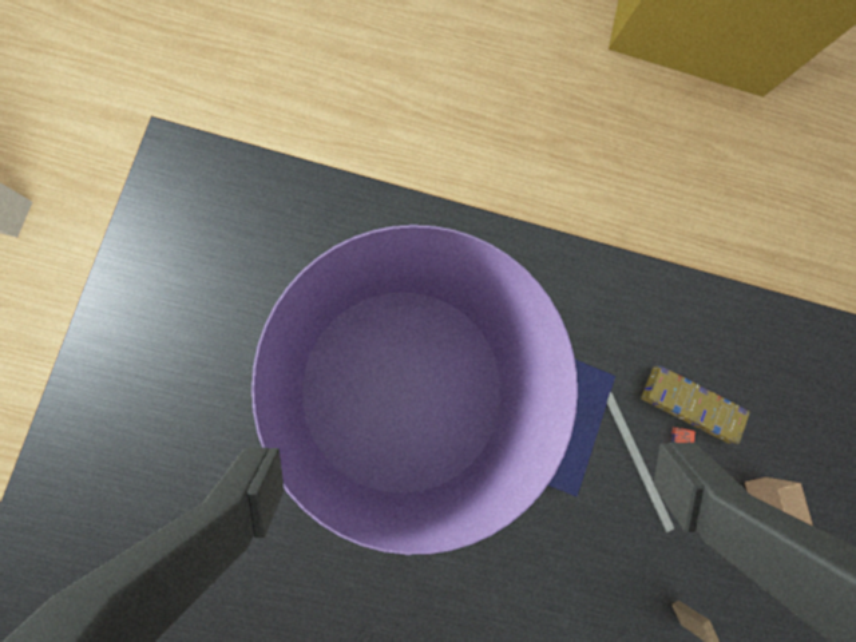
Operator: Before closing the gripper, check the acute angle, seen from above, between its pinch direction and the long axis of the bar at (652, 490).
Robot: around 68 degrees
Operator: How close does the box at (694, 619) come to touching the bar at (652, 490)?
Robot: around 71 mm
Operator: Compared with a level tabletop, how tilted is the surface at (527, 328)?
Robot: around 89 degrees
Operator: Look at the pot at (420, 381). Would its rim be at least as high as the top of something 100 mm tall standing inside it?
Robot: yes
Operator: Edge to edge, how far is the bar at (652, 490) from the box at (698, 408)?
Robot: around 31 mm
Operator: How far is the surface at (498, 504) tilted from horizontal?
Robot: around 89 degrees
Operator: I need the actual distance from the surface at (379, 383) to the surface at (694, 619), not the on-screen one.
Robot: around 396 mm
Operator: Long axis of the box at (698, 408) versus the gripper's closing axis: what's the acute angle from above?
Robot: around 27 degrees
